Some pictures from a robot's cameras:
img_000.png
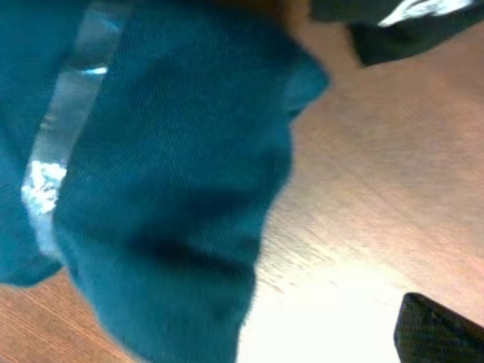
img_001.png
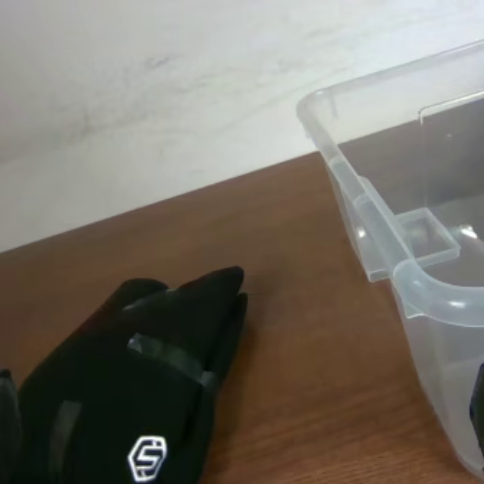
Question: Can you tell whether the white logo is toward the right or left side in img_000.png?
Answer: Right

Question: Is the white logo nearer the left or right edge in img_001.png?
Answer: Left

